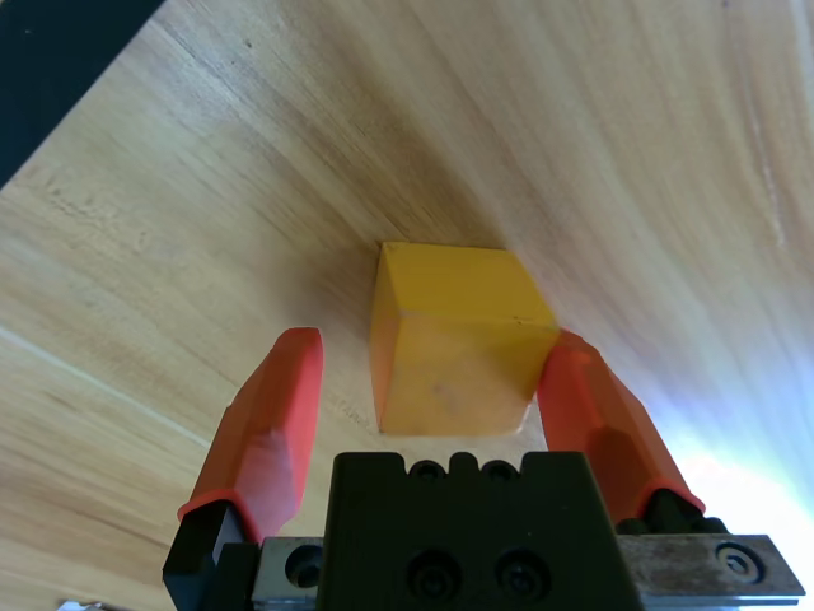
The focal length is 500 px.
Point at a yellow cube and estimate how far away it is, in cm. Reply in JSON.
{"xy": [464, 330], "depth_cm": 11.5}
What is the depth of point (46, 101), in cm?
11.1
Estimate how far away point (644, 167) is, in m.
0.14
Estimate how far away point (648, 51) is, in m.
0.12
